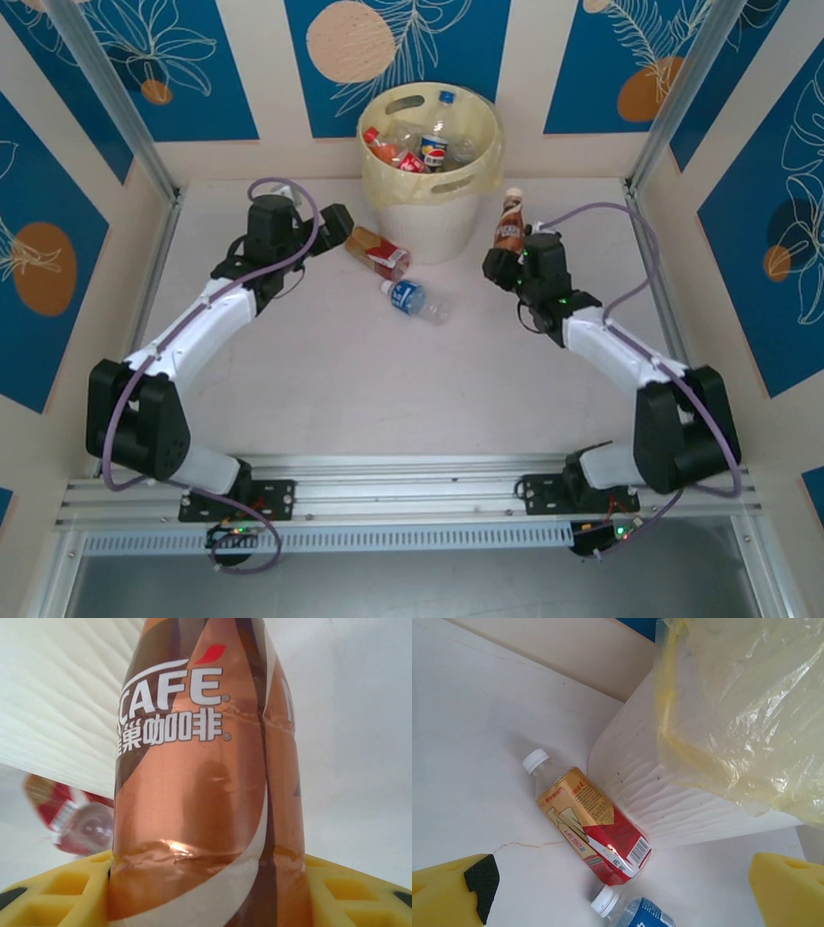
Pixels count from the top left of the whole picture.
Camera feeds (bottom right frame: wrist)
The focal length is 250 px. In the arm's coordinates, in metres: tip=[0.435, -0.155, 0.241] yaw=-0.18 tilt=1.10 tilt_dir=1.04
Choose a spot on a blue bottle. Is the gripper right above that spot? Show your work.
Blue bottle: pixel (634, 912)
Spot straight below the gripper: (500, 903)
Offset right in the image ~ 0.126 m
Offset up in the image ~ -0.007 m
Image right, in the arm's axes = (cos(yaw), sin(yaw)) = (cos(-0.18), sin(-0.18)) = (0.984, -0.179)
Image up, in the arm's axes = (-sin(yaw), cos(yaw)) = (0.179, 0.984)
Move = offset right * image right + offset up * image up = 0.126 * (0.984, -0.179) + (-0.007) * (0.179, 0.984) = (0.123, -0.029) m
New position = tip + move = (0.435, -0.155) + (0.123, -0.029) = (0.558, -0.184) m
Distance to move = sqrt(0.123**2 + (-0.029)**2) = 0.126 m
Lined up (within 0.02 m)? 0.126 >= 0.02, so no
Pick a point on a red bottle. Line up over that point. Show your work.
Red bottle: pixel (589, 824)
Spot straight below the gripper: (500, 903)
Offset right in the image ~ 0.062 m
Offset up in the image ~ 0.075 m
Image right, in the arm's axes = (cos(yaw), sin(yaw)) = (cos(-0.18), sin(-0.18)) = (0.984, -0.179)
Image up, in the arm's axes = (-sin(yaw), cos(yaw)) = (0.179, 0.984)
Move = offset right * image right + offset up * image up = 0.062 * (0.984, -0.179) + 0.075 * (0.179, 0.984) = (0.074, 0.063) m
New position = tip + move = (0.435, -0.155) + (0.074, 0.063) = (0.509, -0.092) m
Distance to move = sqrt(0.074**2 + 0.063**2) = 0.097 m
Lined up before the move (within 0.02 m)? 0.097 >= 0.02, so no
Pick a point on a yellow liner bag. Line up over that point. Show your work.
Yellow liner bag: pixel (746, 715)
Spot straight below the gripper: (500, 903)
Offset right in the image ~ 0.077 m
Offset up in the image ~ 0.093 m
Image right, in the arm's axes = (cos(yaw), sin(yaw)) = (cos(-0.18), sin(-0.18)) = (0.984, -0.179)
Image up, in the arm's axes = (-sin(yaw), cos(yaw)) = (0.179, 0.984)
Move = offset right * image right + offset up * image up = 0.077 * (0.984, -0.179) + 0.093 * (0.179, 0.984) = (0.092, 0.078) m
New position = tip + move = (0.435, -0.155) + (0.092, 0.078) = (0.527, -0.077) m
Distance to move = sqrt(0.092**2 + 0.078**2) = 0.121 m
Lined up before the move (within 0.02 m)? 0.121 >= 0.02, so no
